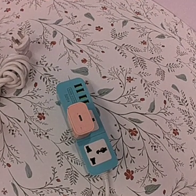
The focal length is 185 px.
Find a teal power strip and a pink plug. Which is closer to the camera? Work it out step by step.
Teal power strip: pixel (91, 142), depth ≈ 27.9 cm
Pink plug: pixel (81, 117), depth ≈ 24.2 cm
Compare the depths: 24.2 < 27.9
Answer: pink plug
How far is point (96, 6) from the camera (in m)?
0.41
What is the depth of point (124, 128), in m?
0.33
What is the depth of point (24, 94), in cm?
31.5
